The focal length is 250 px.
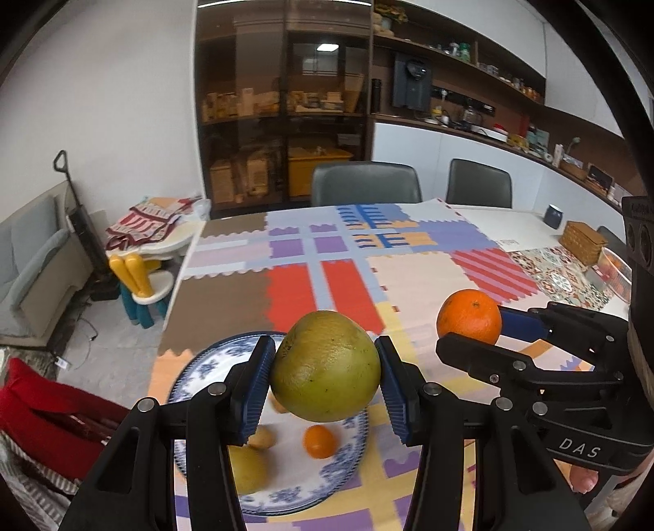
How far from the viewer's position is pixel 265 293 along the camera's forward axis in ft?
1.290

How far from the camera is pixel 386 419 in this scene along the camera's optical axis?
23.7 centimetres

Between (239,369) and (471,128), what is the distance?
5.923 ft

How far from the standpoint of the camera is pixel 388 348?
104 mm

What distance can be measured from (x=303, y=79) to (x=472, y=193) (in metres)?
1.055

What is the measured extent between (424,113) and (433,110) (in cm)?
7.5

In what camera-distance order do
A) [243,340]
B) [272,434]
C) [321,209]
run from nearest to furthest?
[272,434] → [243,340] → [321,209]

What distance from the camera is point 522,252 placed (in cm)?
54.1

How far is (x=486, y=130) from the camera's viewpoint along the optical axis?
1071 millimetres

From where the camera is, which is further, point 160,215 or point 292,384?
point 160,215

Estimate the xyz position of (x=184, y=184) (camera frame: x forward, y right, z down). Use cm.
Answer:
(134.7, -89.3, -59.8)

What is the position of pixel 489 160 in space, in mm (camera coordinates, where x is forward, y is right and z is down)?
(1195, 1032, -733)

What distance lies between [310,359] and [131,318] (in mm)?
1589

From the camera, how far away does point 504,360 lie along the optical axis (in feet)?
0.306

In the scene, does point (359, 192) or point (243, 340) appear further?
point (359, 192)

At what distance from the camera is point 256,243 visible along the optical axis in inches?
20.35

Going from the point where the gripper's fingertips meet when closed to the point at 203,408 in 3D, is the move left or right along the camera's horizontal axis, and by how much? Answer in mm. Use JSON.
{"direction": "left", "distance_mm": 36}

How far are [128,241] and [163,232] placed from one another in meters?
0.196

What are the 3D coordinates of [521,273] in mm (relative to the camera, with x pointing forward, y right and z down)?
(459, 467, -12)

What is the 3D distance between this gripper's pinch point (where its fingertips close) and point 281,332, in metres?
0.215

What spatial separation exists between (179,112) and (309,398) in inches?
64.77

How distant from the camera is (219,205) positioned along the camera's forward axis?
1.244 meters

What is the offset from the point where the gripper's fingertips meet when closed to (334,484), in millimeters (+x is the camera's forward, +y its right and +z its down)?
(42, 9, 153)

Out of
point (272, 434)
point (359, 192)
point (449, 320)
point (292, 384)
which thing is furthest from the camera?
point (359, 192)

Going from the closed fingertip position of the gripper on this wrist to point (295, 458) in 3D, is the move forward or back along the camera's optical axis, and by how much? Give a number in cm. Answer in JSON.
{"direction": "forward", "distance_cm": 6.8}

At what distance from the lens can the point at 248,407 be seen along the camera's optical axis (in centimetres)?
7.0

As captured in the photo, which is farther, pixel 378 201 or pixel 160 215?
pixel 160 215
